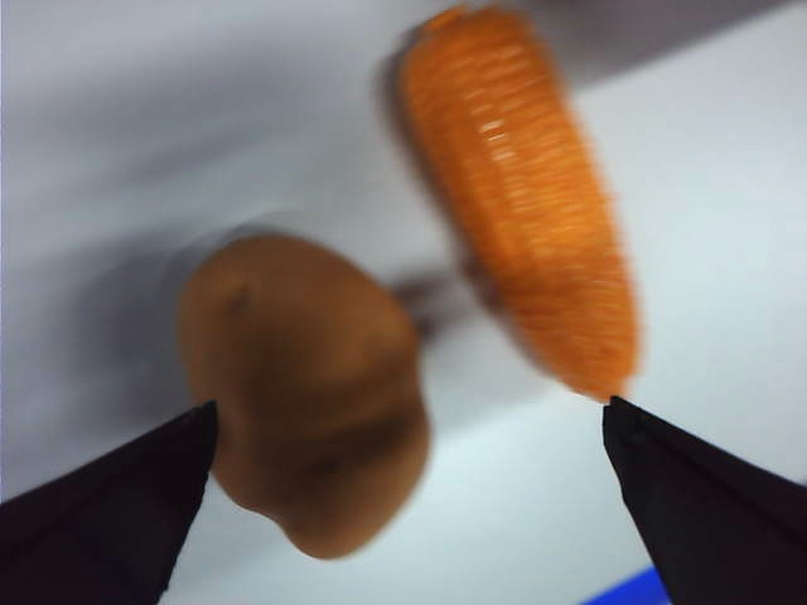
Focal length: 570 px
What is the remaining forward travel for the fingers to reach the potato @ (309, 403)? 1.9 centimeters
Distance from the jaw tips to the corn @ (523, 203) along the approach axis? 6.0 centimeters
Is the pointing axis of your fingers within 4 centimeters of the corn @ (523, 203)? nope
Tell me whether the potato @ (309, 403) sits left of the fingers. yep
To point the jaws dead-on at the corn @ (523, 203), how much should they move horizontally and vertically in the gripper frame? right 3.4 centimeters, up 3.9 centimeters
